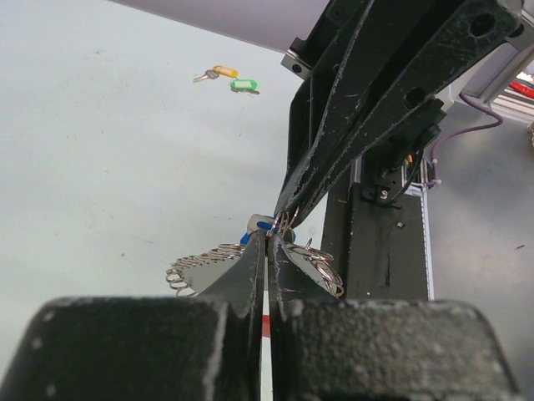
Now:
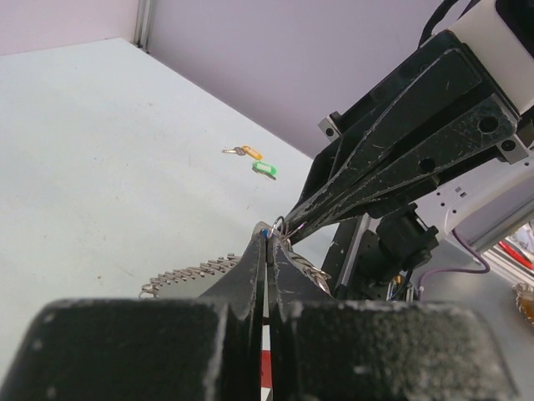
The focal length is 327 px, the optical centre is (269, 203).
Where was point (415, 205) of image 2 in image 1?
hidden
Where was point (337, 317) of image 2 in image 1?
on the gripper
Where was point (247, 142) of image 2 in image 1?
[216, 60]
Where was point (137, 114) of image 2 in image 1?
[88, 69]
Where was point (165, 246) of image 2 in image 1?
[172, 203]
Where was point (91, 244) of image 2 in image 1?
[102, 226]
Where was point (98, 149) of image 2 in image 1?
[66, 126]
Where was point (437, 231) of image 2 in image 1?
[442, 104]
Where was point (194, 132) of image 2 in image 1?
[157, 69]
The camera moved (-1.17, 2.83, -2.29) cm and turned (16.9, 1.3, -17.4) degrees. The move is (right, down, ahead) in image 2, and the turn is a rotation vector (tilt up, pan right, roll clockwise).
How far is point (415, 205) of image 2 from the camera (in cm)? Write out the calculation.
In image 1: hidden, so can't triangulate
Estimated depth: about 50.2 cm
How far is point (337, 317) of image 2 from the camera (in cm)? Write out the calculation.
In image 1: it moves with the camera, so can't triangulate
Estimated depth: about 3.4 cm
